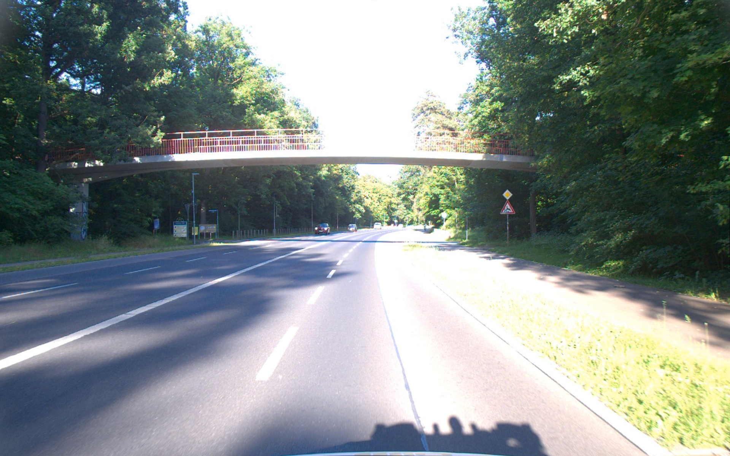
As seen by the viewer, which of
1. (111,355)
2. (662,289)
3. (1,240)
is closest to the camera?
(111,355)

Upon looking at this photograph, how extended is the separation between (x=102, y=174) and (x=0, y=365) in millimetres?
35595

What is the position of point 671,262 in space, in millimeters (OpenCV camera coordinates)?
(7730, 927, 15783)

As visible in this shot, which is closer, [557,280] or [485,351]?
[485,351]

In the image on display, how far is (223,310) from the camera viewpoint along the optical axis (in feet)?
36.0

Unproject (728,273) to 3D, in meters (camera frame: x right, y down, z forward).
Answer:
(8.90, 1.17, 15.28)

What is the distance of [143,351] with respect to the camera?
24.5 feet

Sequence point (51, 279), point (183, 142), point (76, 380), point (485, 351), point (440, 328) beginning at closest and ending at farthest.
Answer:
point (76, 380), point (485, 351), point (440, 328), point (51, 279), point (183, 142)

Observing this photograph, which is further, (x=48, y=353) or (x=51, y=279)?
(x=51, y=279)

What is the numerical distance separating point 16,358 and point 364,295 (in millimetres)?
7612

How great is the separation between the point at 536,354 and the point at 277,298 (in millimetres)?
6517

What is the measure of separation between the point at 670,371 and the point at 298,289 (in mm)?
9480

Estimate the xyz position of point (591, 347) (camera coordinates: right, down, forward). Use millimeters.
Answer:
(2724, 1450, 7585)

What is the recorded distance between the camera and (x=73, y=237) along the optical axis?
39232 mm

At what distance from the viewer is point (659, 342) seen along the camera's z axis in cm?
730

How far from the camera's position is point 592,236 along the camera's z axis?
1977cm

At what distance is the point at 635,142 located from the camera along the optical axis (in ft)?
42.0

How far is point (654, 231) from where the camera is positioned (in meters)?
16.8

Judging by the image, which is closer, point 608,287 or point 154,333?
point 154,333

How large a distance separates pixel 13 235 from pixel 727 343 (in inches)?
1123

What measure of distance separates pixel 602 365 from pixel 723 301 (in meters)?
6.85

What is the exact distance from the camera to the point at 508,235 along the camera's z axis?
4541 centimetres

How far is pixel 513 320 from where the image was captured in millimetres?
9957
